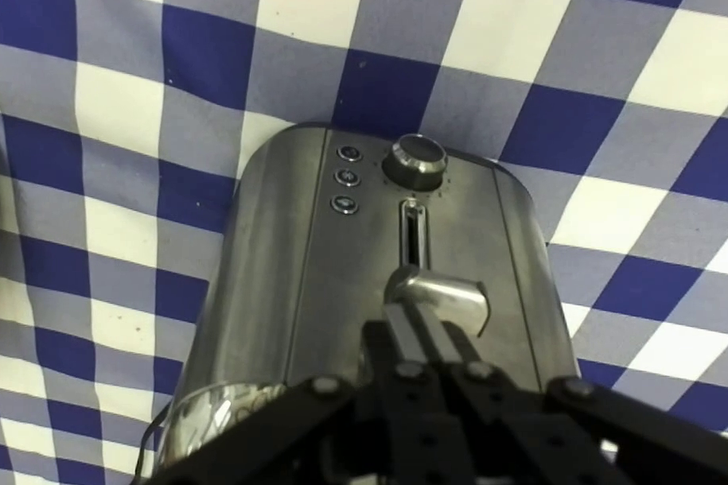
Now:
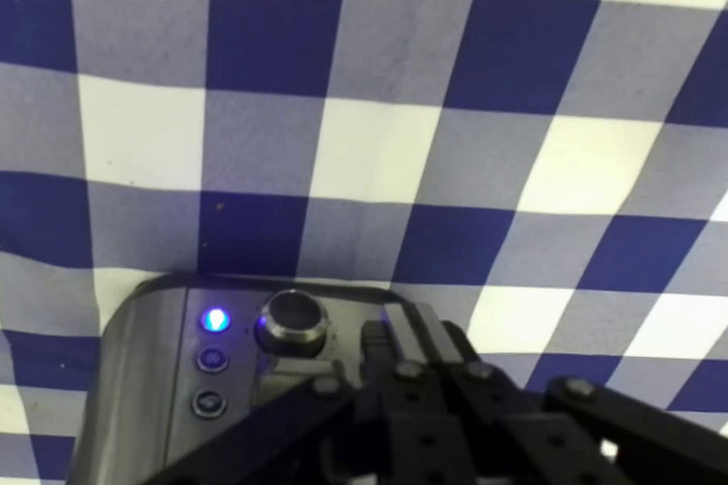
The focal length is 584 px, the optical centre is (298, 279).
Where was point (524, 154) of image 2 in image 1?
[644, 44]
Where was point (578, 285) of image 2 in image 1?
[673, 187]
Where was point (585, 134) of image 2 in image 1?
[704, 31]
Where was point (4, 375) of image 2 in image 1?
[148, 206]
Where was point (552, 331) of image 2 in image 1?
[639, 233]
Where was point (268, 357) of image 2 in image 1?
[393, 184]
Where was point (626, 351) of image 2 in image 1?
[708, 265]
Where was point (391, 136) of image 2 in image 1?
[525, 13]
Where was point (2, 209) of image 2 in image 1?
[182, 46]
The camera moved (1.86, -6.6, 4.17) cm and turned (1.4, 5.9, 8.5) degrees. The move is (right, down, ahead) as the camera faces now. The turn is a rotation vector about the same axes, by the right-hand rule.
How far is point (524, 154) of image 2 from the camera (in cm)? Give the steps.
In image 1: (644, 44)
Lens distortion: small
With the camera's turn undone = (644, 44) rotated by (-1.4, -5.9, -8.5) degrees = (530, 30)
Parallax in y = 30 - 154 = -124 px
Pixels from centre = 30 - 279 = -249 px
Depth = (focal length * move down - pixels from centre * move ahead) / parallax = (584 * (-6.6) - (-249) * 4.17) / (-124) = (-3854.4 - (-1038.33)) / (-124) = -2816.07 / (-124) = 22.7 cm
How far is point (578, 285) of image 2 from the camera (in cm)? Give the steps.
In image 1: (673, 187)
Lens distortion: small
With the camera's turn undone = (673, 187) rotated by (-1.4, -5.9, -8.5) degrees = (577, 159)
Parallax in y = 159 - 285 = -126 px
Pixels from centre = 159 - 279 = -120 px
Depth = (focal length * move down - pixels from centre * move ahead) / parallax = (584 * (-6.6) - (-120) * 4.17) / (-126) = (-3854.4 - (-500.4)) / (-126) = -3354 / (-126) = 26.6 cm
